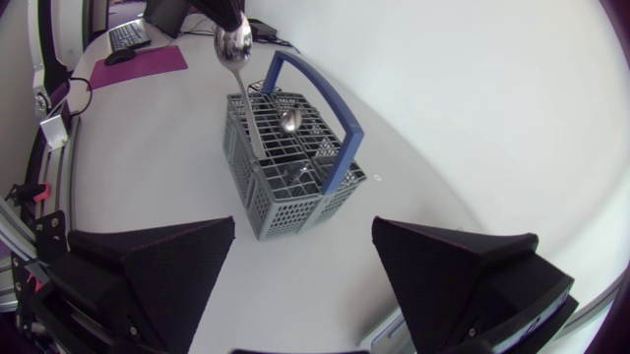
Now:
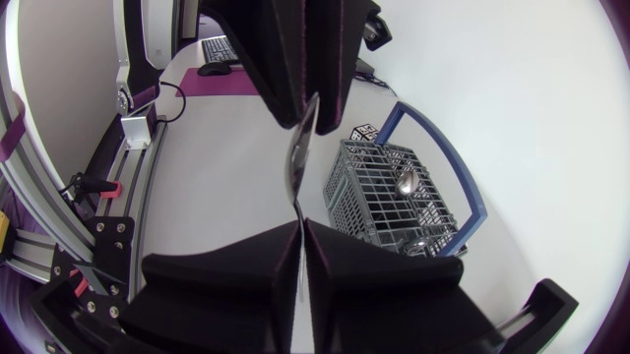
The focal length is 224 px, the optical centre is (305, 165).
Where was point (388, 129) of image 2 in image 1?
[271, 77]
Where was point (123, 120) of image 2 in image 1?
[43, 123]
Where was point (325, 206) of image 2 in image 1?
[226, 161]
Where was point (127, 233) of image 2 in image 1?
[60, 225]
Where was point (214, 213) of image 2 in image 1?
[128, 189]
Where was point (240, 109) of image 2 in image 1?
[144, 89]
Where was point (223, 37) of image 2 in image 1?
[130, 23]
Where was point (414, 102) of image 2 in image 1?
[319, 58]
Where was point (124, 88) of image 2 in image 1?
[41, 90]
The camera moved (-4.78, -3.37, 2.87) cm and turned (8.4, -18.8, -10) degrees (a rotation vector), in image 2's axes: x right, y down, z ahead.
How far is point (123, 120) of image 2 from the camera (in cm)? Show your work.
In image 1: (43, 123)
Lens distortion: too large to triangulate
Depth by eye: about 30.6 cm
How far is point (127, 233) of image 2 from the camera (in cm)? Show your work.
In image 1: (60, 225)
Lens distortion: too large to triangulate
Depth by eye: about 22.2 cm
